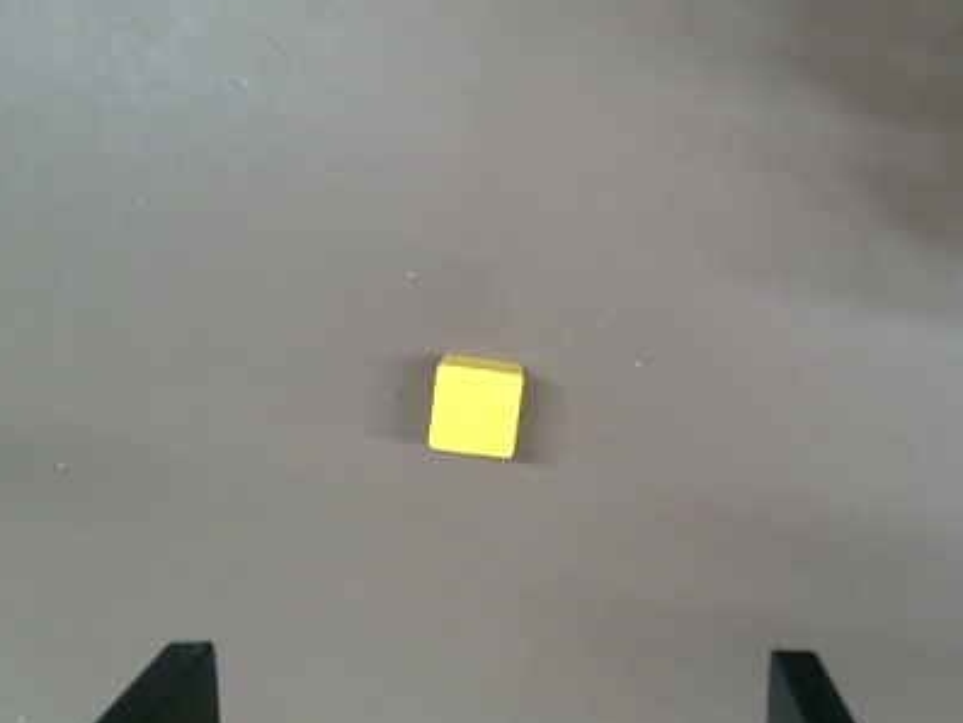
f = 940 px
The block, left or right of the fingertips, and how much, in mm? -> 34 to the left
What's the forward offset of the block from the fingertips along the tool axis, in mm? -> 374
